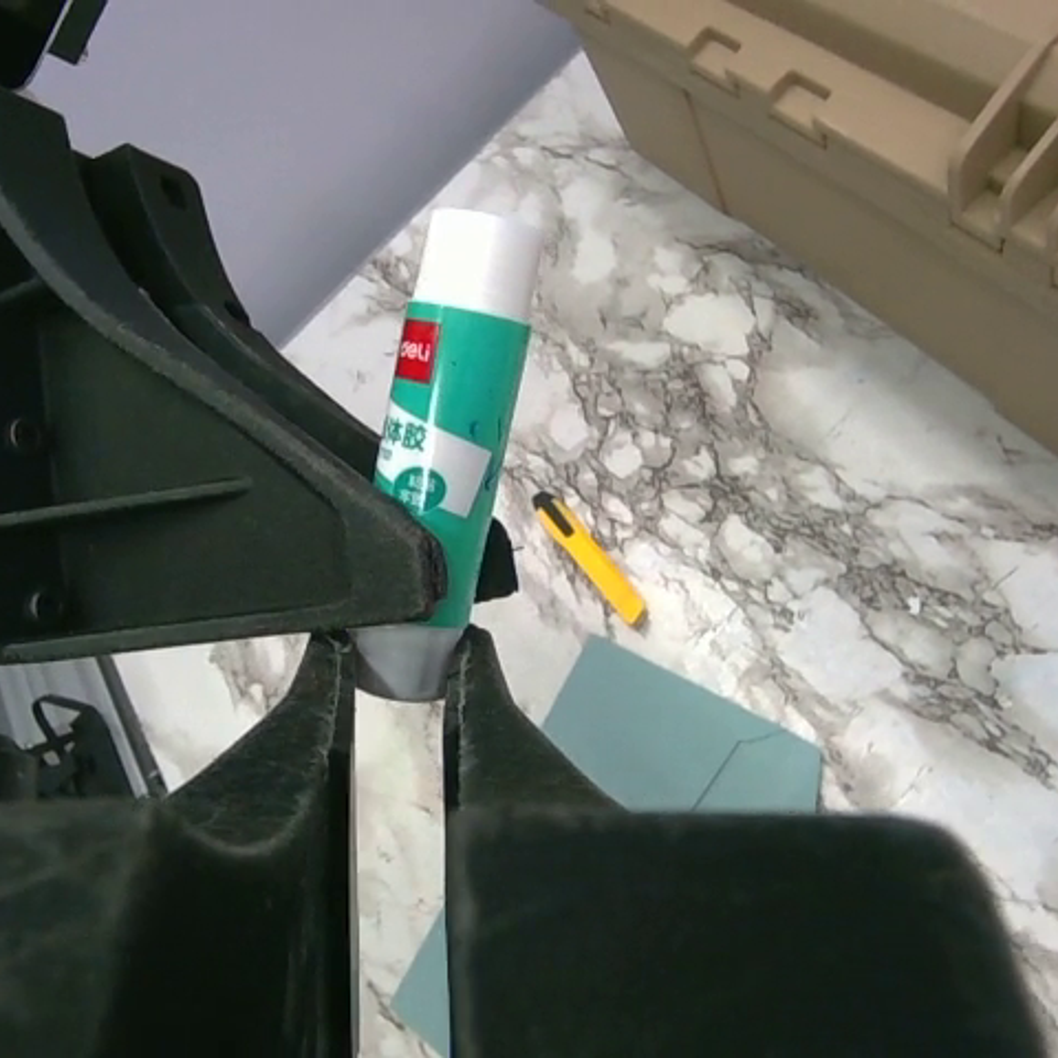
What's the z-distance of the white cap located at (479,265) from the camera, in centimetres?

about 12.3 centimetres

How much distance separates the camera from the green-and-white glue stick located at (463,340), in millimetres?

about 124 millimetres

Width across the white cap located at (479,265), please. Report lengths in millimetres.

about 17 millimetres

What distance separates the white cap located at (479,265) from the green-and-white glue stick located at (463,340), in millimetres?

about 11 millimetres

